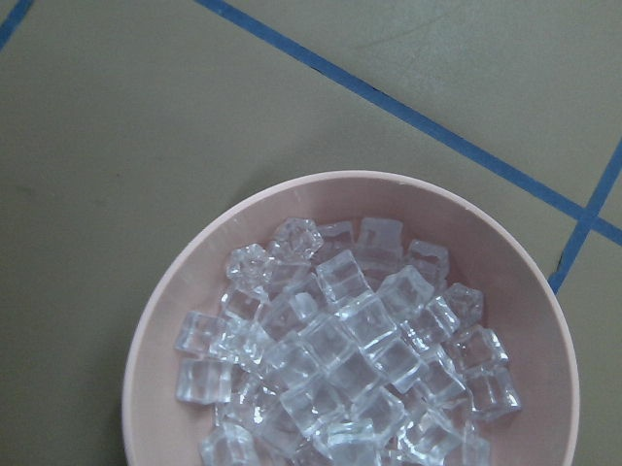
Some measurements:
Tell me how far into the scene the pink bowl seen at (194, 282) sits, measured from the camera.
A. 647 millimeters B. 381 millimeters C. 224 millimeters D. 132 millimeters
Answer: C
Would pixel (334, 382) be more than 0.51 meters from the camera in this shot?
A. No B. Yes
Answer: A
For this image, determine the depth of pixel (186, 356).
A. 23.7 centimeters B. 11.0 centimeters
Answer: A
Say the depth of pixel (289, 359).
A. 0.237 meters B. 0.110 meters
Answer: A
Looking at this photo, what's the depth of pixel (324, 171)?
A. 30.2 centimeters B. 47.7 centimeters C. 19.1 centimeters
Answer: A
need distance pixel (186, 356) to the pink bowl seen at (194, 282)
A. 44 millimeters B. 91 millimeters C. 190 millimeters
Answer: A
